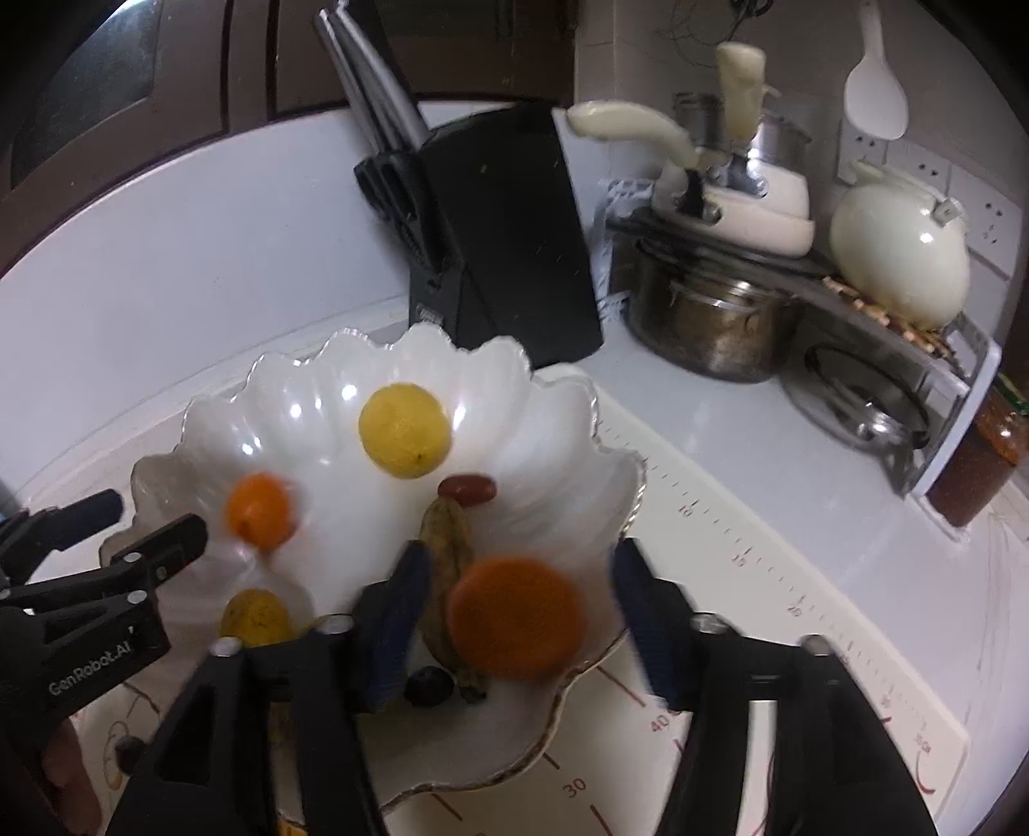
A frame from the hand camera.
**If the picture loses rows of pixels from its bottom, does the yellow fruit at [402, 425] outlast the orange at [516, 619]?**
yes

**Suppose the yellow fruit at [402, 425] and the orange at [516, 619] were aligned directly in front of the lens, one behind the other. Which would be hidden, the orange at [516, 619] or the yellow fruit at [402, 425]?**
the yellow fruit

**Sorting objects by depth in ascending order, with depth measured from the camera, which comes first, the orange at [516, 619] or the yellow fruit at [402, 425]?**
the orange

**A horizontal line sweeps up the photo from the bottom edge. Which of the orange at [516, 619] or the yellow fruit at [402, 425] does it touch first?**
the orange

